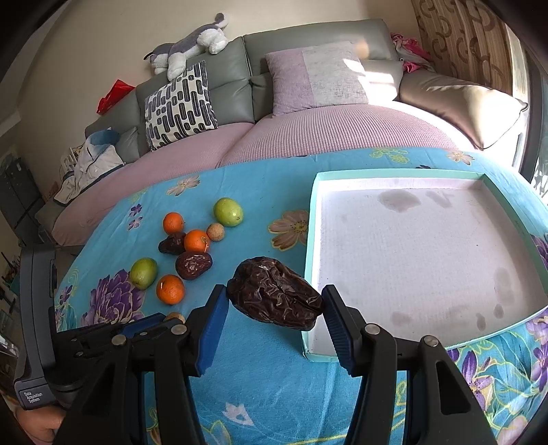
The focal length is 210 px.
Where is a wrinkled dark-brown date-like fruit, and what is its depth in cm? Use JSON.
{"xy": [265, 289], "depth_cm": 10.7}
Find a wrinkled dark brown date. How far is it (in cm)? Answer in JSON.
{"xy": [174, 246], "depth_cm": 27.3}
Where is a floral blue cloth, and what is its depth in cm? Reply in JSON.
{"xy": [261, 393], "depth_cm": 13.4}
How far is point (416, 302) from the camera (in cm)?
15.1
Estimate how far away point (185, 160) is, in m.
0.61
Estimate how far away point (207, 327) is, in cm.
8.0
